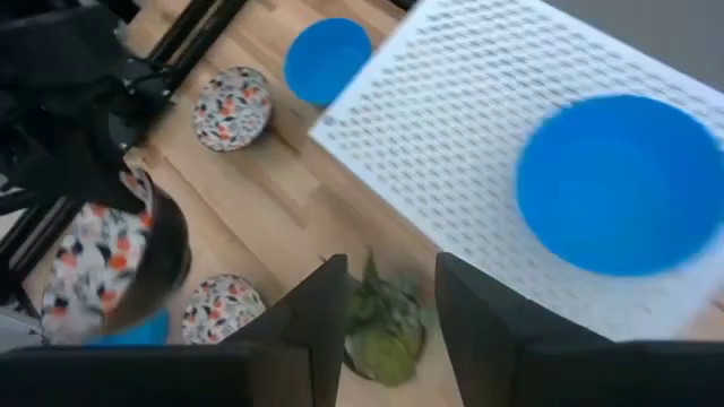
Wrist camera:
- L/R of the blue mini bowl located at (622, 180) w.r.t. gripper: right
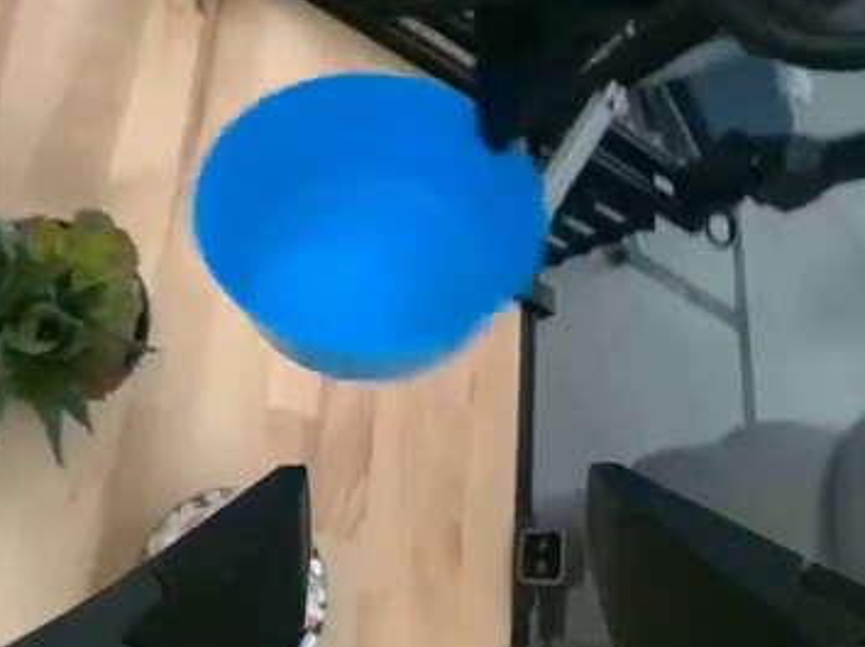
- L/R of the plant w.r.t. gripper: left
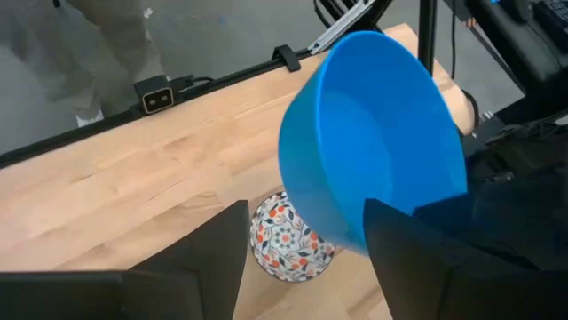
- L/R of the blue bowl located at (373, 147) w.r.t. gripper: right
